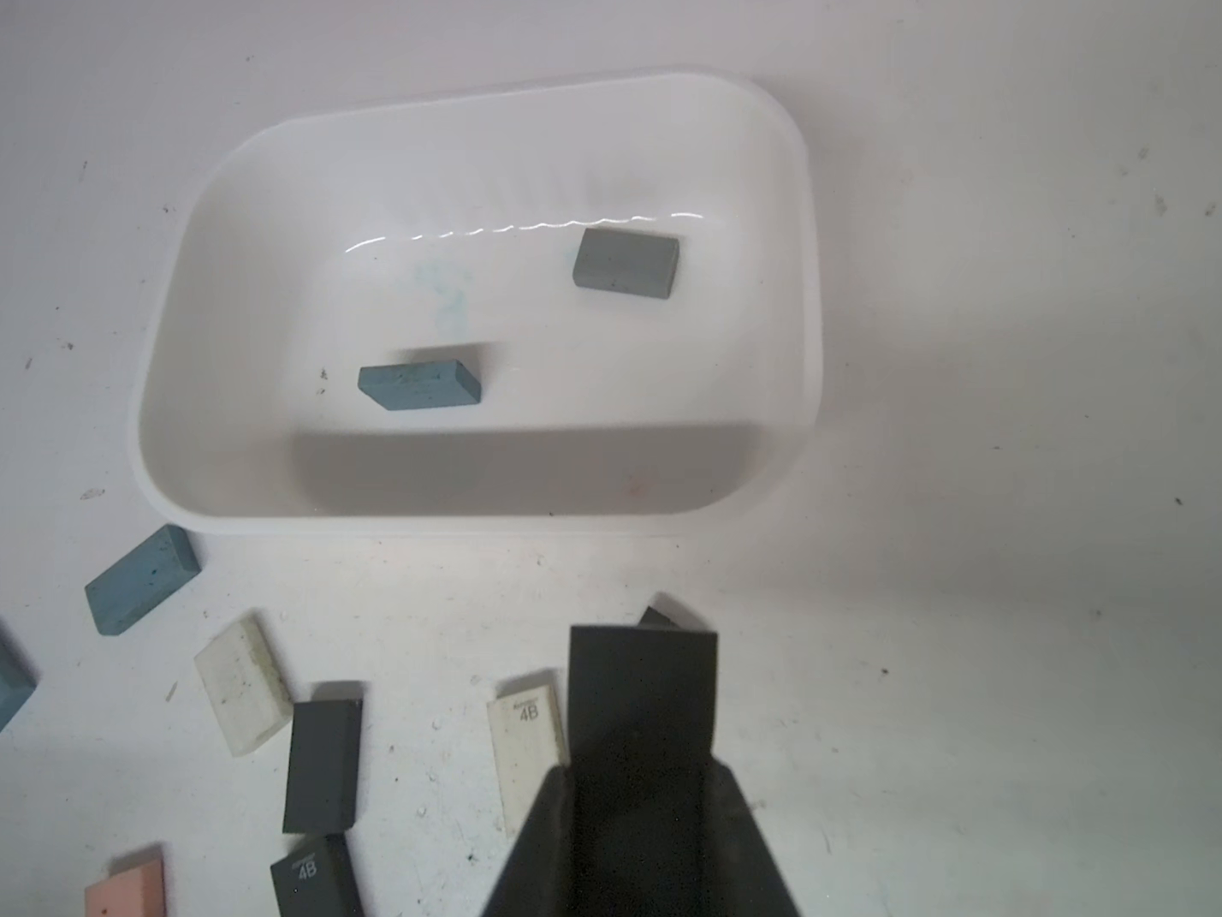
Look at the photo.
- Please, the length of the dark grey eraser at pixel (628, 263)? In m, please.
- Best guess, 0.046 metres.
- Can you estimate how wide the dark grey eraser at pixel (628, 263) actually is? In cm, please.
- Somewhere near 2.8 centimetres.
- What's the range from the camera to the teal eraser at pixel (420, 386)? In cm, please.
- Close to 24.4 centimetres.
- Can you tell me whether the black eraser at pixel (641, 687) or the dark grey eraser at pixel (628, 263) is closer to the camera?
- The black eraser is closer to the camera.
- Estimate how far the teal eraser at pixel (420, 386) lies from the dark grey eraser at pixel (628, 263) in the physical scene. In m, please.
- I get 0.105 metres.
